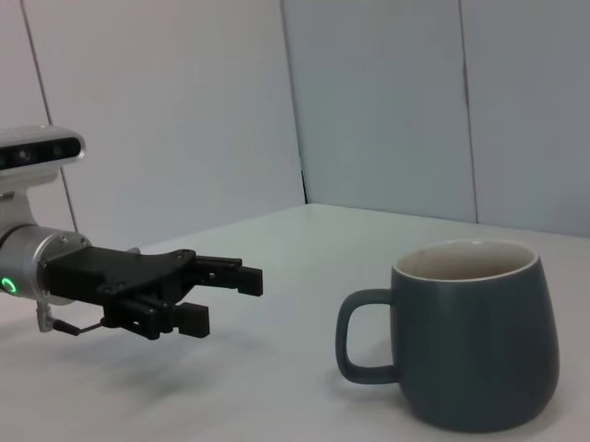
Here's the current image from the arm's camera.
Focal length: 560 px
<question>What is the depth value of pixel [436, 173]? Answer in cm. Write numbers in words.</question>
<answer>Seventy-six centimetres.</answer>
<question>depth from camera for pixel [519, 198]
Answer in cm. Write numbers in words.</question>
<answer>Sixty-six centimetres.</answer>
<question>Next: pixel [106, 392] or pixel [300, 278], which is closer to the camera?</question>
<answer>Pixel [106, 392].</answer>
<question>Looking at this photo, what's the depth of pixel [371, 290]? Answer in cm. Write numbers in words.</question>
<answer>Thirty-three centimetres.</answer>
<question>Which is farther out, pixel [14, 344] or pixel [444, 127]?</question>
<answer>Pixel [444, 127].</answer>
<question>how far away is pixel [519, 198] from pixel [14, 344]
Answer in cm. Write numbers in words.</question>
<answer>Fifty-six centimetres.</answer>
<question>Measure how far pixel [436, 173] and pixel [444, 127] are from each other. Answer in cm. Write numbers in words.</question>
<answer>Seven centimetres.</answer>
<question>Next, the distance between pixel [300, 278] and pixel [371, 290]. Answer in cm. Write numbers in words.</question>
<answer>Twenty-nine centimetres.</answer>
